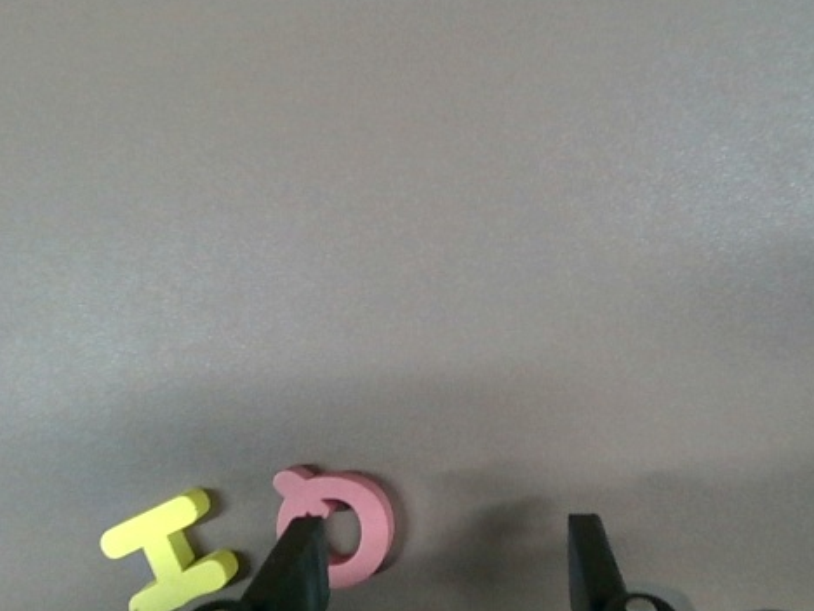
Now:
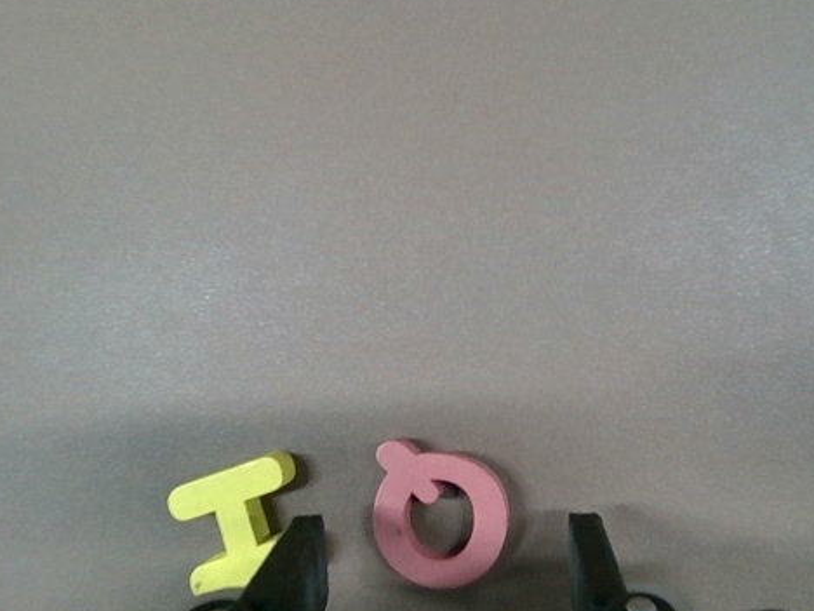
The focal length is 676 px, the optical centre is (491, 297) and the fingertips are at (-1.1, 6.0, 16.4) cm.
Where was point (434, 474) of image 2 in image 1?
[324, 494]
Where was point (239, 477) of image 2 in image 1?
[160, 515]
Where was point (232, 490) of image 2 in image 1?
[155, 526]
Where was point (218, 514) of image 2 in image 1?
[145, 549]
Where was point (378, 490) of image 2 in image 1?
[278, 512]
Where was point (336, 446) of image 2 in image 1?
[243, 478]
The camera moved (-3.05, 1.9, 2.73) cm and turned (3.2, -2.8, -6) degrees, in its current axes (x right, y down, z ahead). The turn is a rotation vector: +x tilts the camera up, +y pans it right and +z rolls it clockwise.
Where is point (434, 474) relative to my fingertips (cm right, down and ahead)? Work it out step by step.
In image 1: (324, 494)
Lens distortion: small
Without the rotation = (324, 494) rotated by (-3.2, 2.8, 6) degrees = (334, 516)
Parallax in x = 334 - 434 = -100 px
Pixels from centre = 334 - 491 = -157 px
Depth = (focal length × move right - pixels from centre × move ahead) / parallax = (676 × (-3.05) - (-157) × 2.73) / (-100) = (-2061.8 - (-428.61)) / (-100) = -1633.19 / (-100) = 16.3 cm
Right of the camera = (x - centre x) × depth / focal length = (434 - 491) × 16.3 / 676 = -1.4 cm
Down from the camera = (y - centre y) × depth / focal length = (474 - 297) × 16.3 / 676 = 4.3 cm
Offset = (right, down, depth) - fingertips = (-1.4, 4.3, 16.3) - (-1.1, 6.0, 16.4) = (-0.3, -1.7, -0.1) cm
Between the fingers? maybe
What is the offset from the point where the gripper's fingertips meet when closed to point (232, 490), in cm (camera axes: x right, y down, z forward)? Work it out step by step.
In image 1: (155, 526)
Lens distortion: small
Without the rotation = (155, 526) rotated by (-3.2, 2.8, 6) degrees = (166, 528)
Parallax in x = 166 - 232 = -66 px
Pixels from centre = 166 - 491 = -325 px
Depth = (focal length × move right - pixels from centre × move ahead) / parallax = (676 × (-3.05) - (-325) × 2.73) / (-66) = (-2061.8 - (-887.25)) / (-66) = -1174.55 / (-66) = 17.8 cm
Right of the camera = (x - centre x) × depth / focal length = (232 - 491) × 17.8 / 676 = -6.8 cm
Down from the camera = (y - centre y) × depth / focal length = (490 - 297) × 17.8 / 676 = 5.1 cm
Offset = (right, down, depth) - fingertips = (-6.8, 5.1, 17.8) - (-1.1, 6.0, 16.4) = (-5.7, -0.9, 1.4) cm
Between the fingers? no
